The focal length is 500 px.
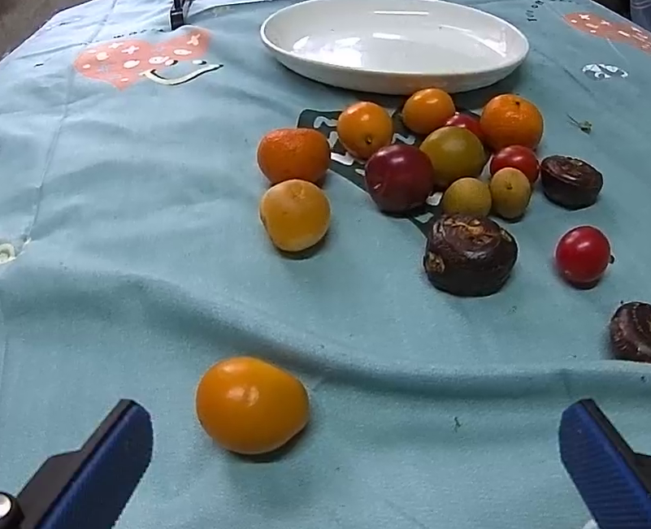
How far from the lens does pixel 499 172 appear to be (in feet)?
0.894

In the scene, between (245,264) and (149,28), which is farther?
(149,28)

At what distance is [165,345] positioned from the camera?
21.9 centimetres

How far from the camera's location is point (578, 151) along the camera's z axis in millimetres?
327

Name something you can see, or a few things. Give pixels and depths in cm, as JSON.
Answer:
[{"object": "lone yellow-orange fruit", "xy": [253, 405], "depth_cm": 16.8}, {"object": "empty white oval plate", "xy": [395, 41], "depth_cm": 48.0}]

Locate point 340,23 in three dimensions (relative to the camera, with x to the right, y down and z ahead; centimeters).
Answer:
(1.5, -26.8, 51.0)

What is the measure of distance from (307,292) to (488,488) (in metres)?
0.127

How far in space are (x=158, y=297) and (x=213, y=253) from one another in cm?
4.8

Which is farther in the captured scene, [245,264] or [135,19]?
[135,19]

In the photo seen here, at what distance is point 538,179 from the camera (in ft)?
1.007

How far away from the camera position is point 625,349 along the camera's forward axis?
0.189 meters

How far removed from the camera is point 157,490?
0.556 ft

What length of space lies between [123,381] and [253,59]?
0.353 meters

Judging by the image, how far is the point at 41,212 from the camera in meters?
0.300

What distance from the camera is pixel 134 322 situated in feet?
0.747

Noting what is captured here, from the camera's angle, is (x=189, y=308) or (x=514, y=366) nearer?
(x=514, y=366)

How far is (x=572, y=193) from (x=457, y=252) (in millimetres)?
106

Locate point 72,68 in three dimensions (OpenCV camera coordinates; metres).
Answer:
(-0.274, -0.208, 0.458)
